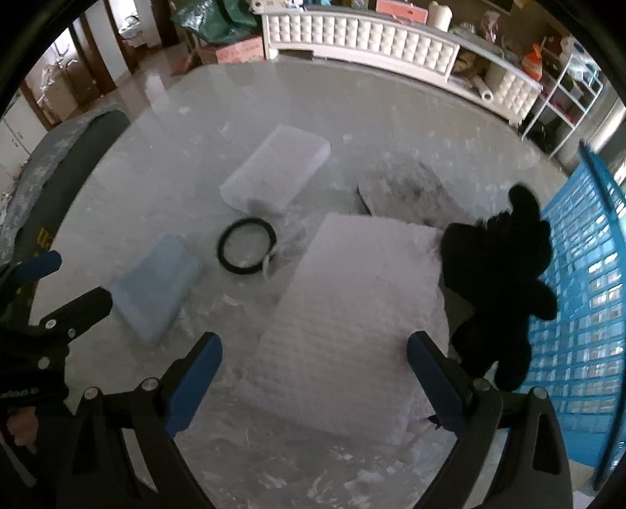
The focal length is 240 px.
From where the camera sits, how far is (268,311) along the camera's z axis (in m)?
0.117

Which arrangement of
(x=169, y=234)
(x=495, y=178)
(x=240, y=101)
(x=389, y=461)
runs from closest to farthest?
(x=389, y=461)
(x=169, y=234)
(x=495, y=178)
(x=240, y=101)

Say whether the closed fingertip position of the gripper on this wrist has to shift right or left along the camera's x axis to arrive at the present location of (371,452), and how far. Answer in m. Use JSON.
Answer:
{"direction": "right", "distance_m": 0.027}

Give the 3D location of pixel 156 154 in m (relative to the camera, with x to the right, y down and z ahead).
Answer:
(-0.145, -0.103, 0.164)

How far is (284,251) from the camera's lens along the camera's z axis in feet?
0.423

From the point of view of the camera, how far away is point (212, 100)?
0.629 ft

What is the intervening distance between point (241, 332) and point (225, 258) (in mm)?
42

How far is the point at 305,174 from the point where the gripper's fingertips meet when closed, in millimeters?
98

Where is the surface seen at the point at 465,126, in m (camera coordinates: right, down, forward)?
(0.157, -0.149, 0.182)

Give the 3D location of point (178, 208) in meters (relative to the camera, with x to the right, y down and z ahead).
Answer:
(-0.095, -0.041, 0.141)

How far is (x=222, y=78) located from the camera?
0.213 m

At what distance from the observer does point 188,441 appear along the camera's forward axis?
0.298ft

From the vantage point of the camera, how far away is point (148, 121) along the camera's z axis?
0.188 m

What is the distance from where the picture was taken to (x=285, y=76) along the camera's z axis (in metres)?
0.206

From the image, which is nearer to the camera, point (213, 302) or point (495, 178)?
point (213, 302)

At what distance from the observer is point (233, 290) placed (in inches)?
4.78

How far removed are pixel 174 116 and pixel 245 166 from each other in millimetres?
148

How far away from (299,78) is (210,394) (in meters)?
0.295

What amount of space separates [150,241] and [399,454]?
0.196 m

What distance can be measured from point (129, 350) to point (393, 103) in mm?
295

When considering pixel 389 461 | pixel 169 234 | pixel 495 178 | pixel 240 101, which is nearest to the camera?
pixel 389 461

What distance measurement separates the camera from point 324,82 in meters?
0.199

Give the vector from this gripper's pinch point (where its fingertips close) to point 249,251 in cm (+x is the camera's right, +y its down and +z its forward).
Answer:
(-3.8, -4.6, 0.0)

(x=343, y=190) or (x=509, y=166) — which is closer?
(x=343, y=190)

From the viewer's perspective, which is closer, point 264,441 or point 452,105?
point 264,441

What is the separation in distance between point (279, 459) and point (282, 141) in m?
0.198

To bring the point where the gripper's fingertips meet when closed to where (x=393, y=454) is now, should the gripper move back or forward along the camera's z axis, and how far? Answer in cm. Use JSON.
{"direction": "back", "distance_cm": 3.9}
